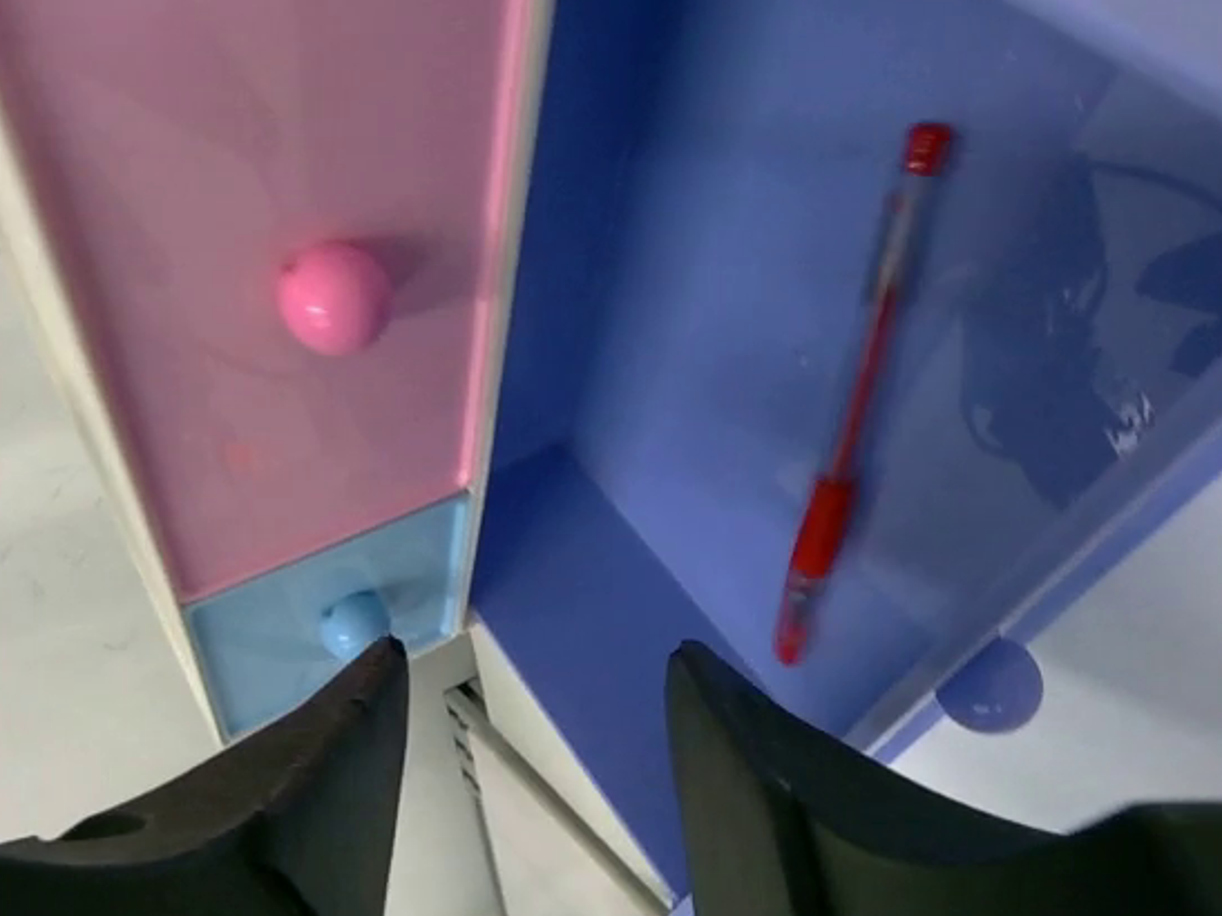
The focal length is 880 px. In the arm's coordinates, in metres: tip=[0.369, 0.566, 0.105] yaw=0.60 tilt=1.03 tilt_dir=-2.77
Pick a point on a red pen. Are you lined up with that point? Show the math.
Red pen: at (928, 146)
Spot straight below the gripper: (964, 459)
Error right in the image ≈ -0.026 m
Error up in the image ≈ 0.061 m
Image right, in the arm's axes = (cos(yaw), sin(yaw)) = (cos(0.60), sin(0.60)) = (0.825, 0.565)
Image up, in the arm's axes = (-sin(yaw), cos(yaw)) = (-0.565, 0.825)
Move = error right × image right + error up × image up = -0.026 × (0.825, 0.565) + 0.061 × (-0.565, 0.825) = (-0.056, 0.036) m
Target = tip + move = (0.369, 0.566) + (-0.056, 0.036) = (0.313, 0.602) m
Distance to move = √((-0.056)² + 0.036²) = 0.067 m
Lined up (within 0.02 m)? 0.067 ≥ 0.02, so no
